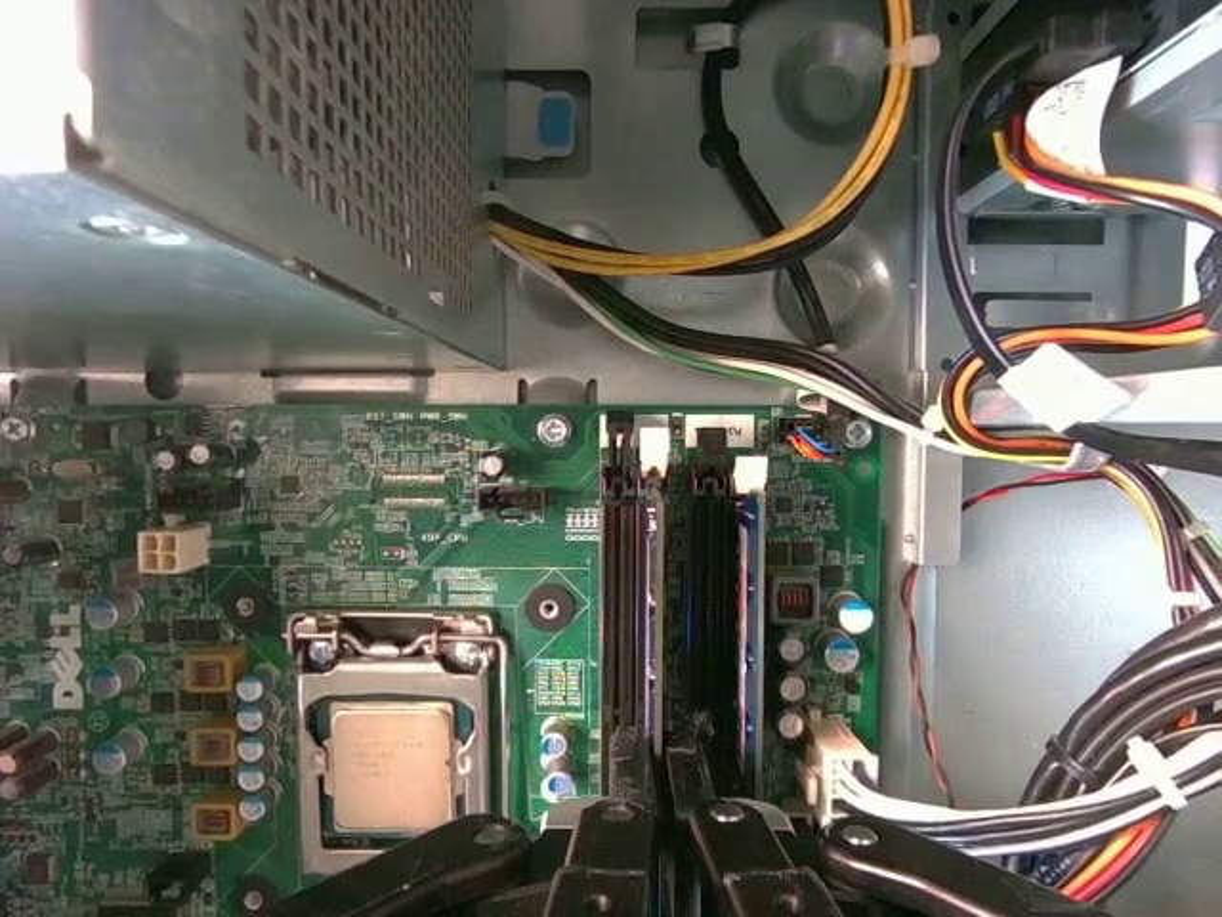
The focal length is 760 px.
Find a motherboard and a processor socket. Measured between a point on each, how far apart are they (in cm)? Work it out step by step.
Motherboard: at (308, 635), depth ≈ 18.3 cm
Processor socket: at (392, 782), depth ≈ 18.2 cm
Difference across the image ≈ 4.1 cm
Depth difference = 18.3 - 18.2 = 0.1 cm
Distance = sqrt(difference across the image^2 + depth difference^2) = sqrt(4.1^2 + 0.1^2) = 4.1 cm
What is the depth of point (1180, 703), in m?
0.129
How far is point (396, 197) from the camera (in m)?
0.100
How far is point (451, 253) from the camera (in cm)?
13.3
